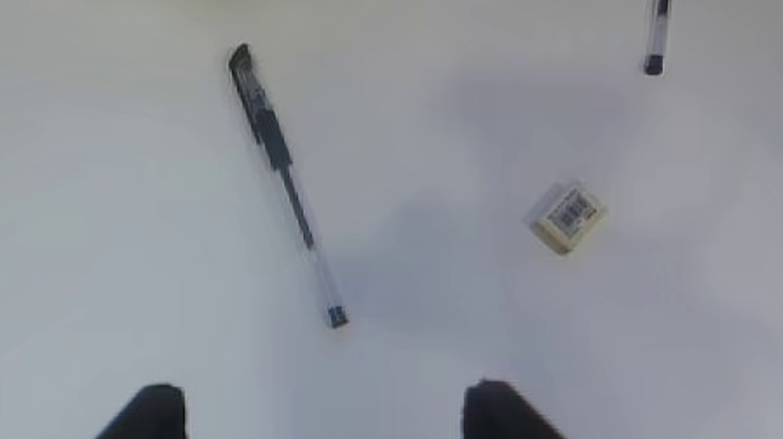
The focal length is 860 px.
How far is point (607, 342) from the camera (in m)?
0.424
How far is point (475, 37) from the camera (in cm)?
46.6
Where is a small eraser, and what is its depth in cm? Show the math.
Position in the image: (574, 213)
Opposite edges: (546, 243), (590, 193)
Size in the image = √((590 − 546)² + (243 − 193)²) = 67 px
Real size ≈ 3.5 cm
Depth = focal length × real size ÷ size in the image = 860 × 3.5 ÷ 67 = 44.9 cm
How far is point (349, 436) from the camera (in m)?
0.393
